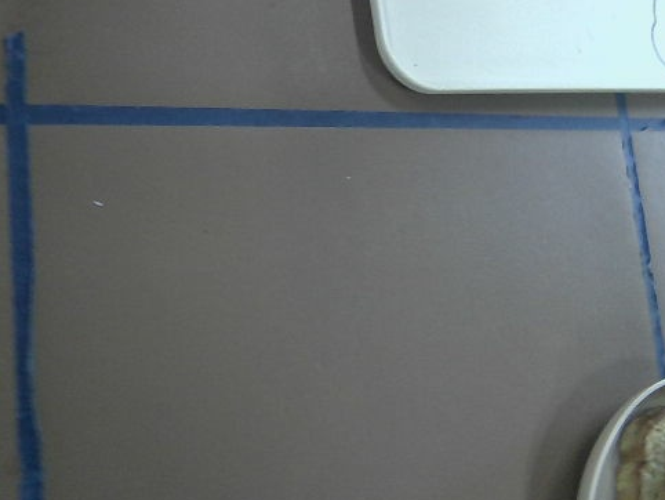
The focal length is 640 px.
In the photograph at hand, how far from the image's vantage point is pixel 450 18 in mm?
409

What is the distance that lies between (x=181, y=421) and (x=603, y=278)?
0.971 feet

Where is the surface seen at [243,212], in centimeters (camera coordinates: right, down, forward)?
(-4.7, -2.0, 33.4)

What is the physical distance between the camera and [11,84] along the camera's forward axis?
292 millimetres

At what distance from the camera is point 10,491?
27.0 cm

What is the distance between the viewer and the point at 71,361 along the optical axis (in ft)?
0.945

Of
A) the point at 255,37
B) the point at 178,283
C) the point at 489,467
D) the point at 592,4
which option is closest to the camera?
the point at 178,283

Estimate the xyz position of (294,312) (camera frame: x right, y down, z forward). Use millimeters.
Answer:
(-20, 33, 339)

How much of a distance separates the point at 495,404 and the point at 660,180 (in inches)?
8.74

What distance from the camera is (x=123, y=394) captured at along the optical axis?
0.971 feet

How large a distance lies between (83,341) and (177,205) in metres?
0.079

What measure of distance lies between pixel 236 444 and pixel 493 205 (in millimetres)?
214

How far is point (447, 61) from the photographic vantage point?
40.2 centimetres

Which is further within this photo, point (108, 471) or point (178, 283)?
point (178, 283)

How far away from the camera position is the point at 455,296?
1.266 ft

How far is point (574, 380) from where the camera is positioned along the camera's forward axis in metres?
0.417

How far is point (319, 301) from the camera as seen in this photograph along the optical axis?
1.135 ft

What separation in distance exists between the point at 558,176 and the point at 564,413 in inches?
6.08

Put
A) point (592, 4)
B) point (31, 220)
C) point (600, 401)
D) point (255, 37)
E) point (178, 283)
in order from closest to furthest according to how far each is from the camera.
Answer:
point (31, 220), point (178, 283), point (255, 37), point (600, 401), point (592, 4)

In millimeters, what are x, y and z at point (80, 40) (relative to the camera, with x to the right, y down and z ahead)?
(-123, -102, 309)

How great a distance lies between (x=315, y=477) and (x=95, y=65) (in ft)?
0.770

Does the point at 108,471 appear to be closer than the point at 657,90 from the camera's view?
Yes
